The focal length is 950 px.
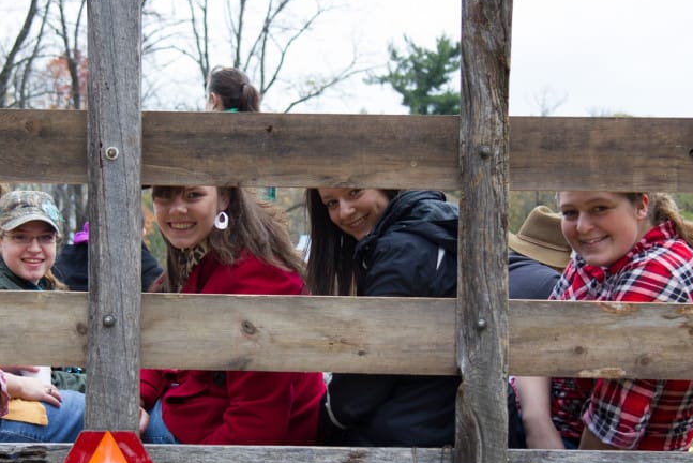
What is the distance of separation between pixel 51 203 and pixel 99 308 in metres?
2.40

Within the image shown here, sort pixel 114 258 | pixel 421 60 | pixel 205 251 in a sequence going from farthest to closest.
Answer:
pixel 421 60 → pixel 205 251 → pixel 114 258

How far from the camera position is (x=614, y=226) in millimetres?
3307

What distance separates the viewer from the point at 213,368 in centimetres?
270

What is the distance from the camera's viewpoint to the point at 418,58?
35.1m

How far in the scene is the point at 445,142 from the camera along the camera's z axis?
278 centimetres

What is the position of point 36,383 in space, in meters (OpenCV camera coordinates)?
(-1.14, 0.56, 3.43)

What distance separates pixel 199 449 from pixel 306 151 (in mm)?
910

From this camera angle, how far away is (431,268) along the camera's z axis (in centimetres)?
300

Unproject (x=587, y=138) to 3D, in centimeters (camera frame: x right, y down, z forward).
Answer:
(69, -27, 279)

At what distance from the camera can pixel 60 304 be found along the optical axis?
270 cm

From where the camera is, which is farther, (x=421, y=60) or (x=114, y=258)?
(x=421, y=60)

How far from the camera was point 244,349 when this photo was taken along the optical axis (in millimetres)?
2706

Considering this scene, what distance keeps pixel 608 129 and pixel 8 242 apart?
3082mm

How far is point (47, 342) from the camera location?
106 inches

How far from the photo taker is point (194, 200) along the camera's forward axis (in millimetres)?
3467

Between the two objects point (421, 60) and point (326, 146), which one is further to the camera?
point (421, 60)

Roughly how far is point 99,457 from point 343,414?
2.68 feet

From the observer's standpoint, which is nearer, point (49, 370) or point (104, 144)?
point (104, 144)

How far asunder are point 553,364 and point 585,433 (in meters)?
0.62

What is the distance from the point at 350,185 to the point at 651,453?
3.78ft

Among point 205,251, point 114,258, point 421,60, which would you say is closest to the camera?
point 114,258

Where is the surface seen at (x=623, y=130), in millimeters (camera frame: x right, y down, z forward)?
(795, -289, 2796)
